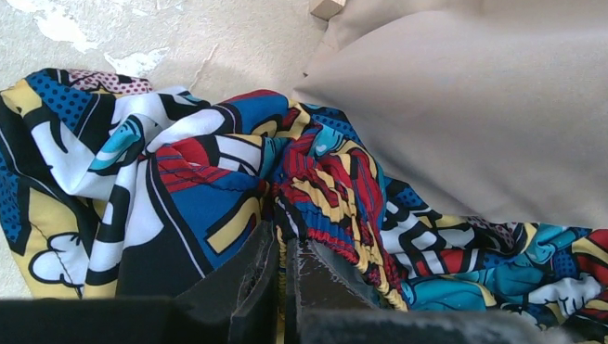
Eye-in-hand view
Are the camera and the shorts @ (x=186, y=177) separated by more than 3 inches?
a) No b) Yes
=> b)
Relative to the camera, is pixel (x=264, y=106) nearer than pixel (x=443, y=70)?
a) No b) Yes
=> a)
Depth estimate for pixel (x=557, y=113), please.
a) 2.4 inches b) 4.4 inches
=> b)
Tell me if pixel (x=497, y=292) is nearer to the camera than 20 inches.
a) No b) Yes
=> b)
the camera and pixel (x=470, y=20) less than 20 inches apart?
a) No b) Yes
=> b)
